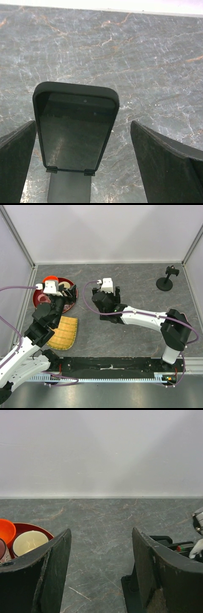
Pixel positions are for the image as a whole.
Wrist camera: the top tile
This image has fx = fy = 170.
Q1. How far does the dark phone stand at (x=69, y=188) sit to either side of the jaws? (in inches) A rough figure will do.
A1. left: 1

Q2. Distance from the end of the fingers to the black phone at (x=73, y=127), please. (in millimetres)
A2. 19

